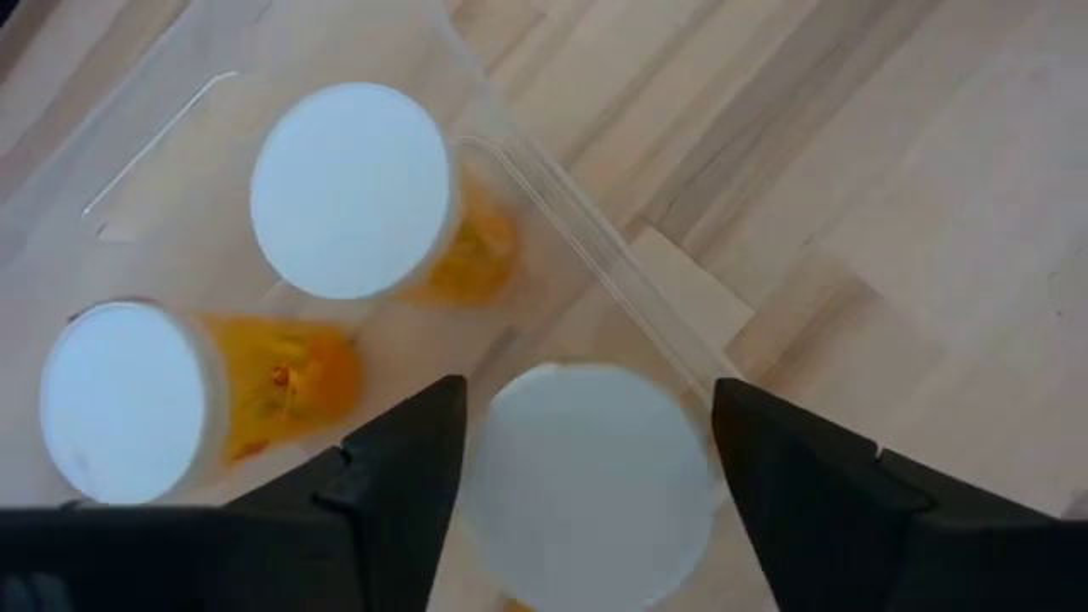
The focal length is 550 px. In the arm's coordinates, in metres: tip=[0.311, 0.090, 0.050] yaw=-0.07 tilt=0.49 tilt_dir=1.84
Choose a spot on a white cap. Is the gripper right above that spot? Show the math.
White cap: pixel (493, 492)
Spot straight below the gripper: (598, 407)
Offset right in the image ≈ -0.015 m
Offset up in the image ≈ -0.013 m
Image right, in the arm's axes = (cos(yaw), sin(yaw)) = (cos(-0.07), sin(-0.07)) = (0.998, -0.070)
Image up, in the arm's axes = (-sin(yaw), cos(yaw)) = (0.070, 0.998)
Move = offset right × image right + offset up × image up = -0.015 × (0.998, -0.070) + (-0.013) × (0.070, 0.998) = (-0.016, -0.012) m
Target = tip + move = (0.311, 0.090) + (-0.016, -0.012) = (0.295, 0.078) m
Distance to move = √((-0.016)² + (-0.012)²) = 0.02000 m
Lined up (within 0.02 m)? 0.02000 ≥ 0.02, so no
